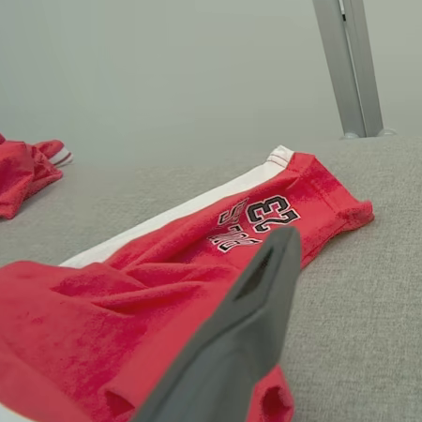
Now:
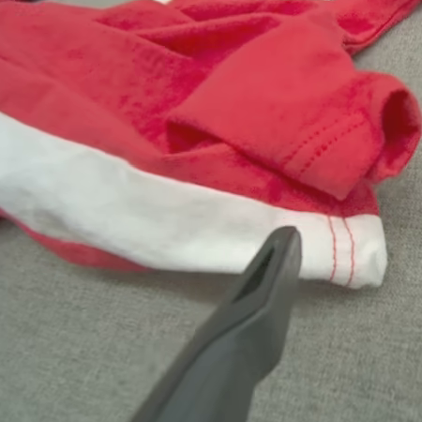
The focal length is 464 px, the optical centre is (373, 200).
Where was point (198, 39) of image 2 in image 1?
[139, 303]
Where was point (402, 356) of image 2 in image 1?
out of view
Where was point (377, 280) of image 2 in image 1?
out of view
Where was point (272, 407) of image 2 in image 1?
out of view
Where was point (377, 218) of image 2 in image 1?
out of view
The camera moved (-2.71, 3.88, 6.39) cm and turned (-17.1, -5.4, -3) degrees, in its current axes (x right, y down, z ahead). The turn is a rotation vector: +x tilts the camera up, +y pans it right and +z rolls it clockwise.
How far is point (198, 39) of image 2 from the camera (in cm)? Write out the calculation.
Same point in image 1: (139, 303)
Lens distortion: small
With the camera's turn undone = (139, 303) rotated by (17.1, 5.4, 3) degrees = (194, 151)
Disparity in y = 151 - 39 = 112 px
Pixels from centre = 151 - 200 = -49 px
Depth = (focal length * move down - pixels from centre * move ahead) / disparity = (464 * 3.88 - (-49) * 6.39) / 112 = (1800.32 - (-313.11)) / 112 = 2113.43 / 112 = 18.9 cm
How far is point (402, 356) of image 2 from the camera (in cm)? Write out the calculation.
Same point in image 1: out of view, so can't triangulate
Depth: about 12.6 cm
